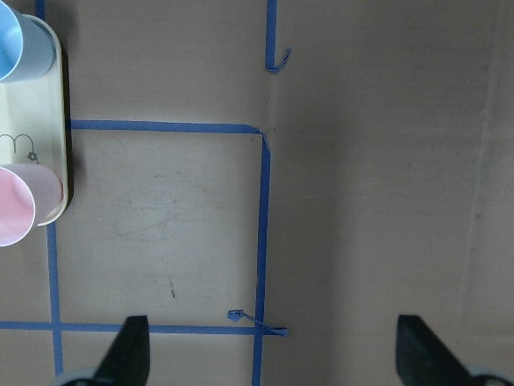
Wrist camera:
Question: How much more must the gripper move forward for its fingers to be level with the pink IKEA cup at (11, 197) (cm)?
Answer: ~28.3 cm

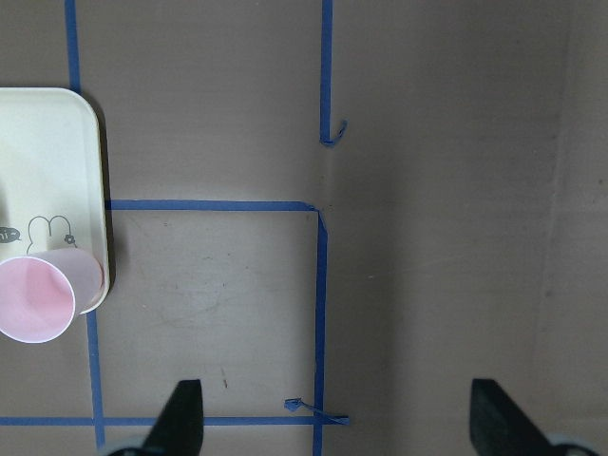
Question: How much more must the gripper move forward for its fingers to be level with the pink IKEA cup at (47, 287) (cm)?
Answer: ~27.9 cm

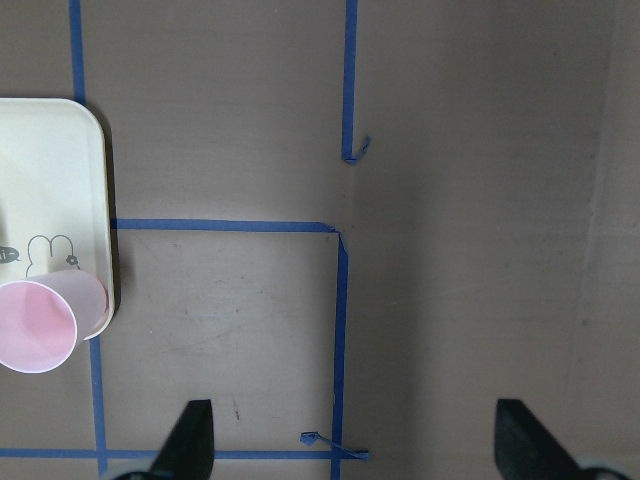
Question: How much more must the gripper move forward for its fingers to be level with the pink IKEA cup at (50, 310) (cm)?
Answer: ~27.3 cm

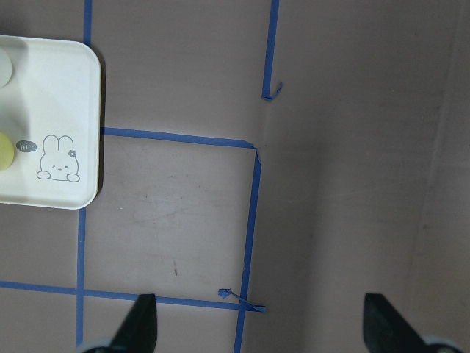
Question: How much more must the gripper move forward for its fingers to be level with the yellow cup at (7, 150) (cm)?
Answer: ~29.5 cm

